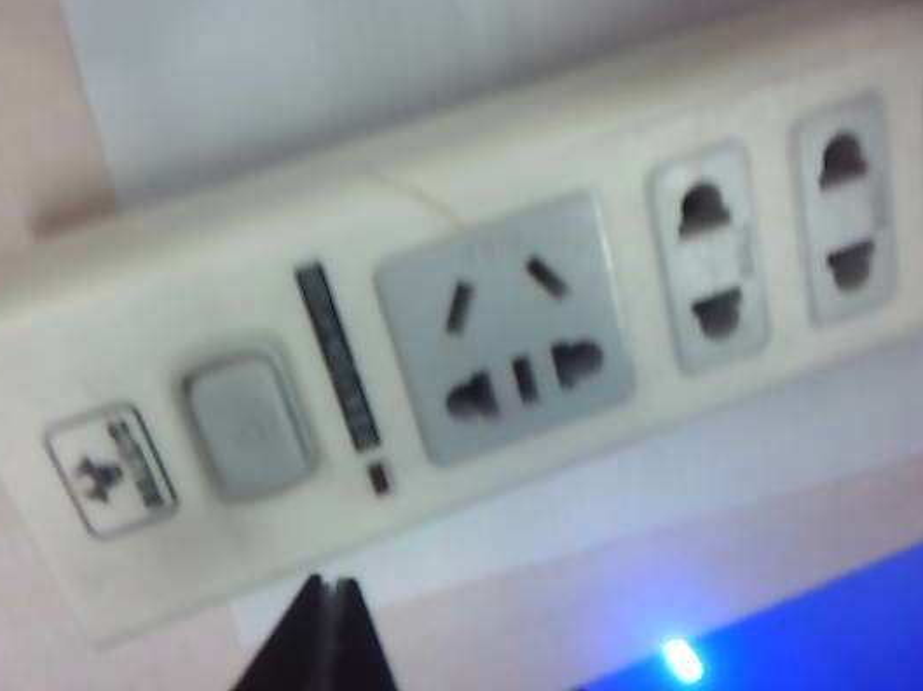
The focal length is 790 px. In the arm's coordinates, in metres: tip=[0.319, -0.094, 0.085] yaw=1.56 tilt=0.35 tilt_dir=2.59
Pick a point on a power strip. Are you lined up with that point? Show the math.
Power strip: pixel (222, 386)
Spot straight below the gripper: (318, 498)
Error right in the picture ≈ -0.013 m
Error up in the picture ≈ 0.018 m
Picture right, in the arm's axes = (cos(yaw), sin(yaw)) = (cos(1.56), sin(1.56)) = (0.011, 1.000)
Picture up, in the arm's axes = (-sin(yaw), cos(yaw)) = (-1.000, 0.011)
Move = error right × picture right + error up × picture up = -0.013 × (0.011, 1.000) + 0.018 × (-1.000, 0.011) = (-0.018, -0.013) m
Goal = tip + move = (0.319, -0.094) + (-0.018, -0.013) = (0.301, -0.107) m
Distance to move = √((-0.018)² + (-0.013)²) = 0.022 m
Lined up (within 0.02 m)? 0.022 ≥ 0.02, so no
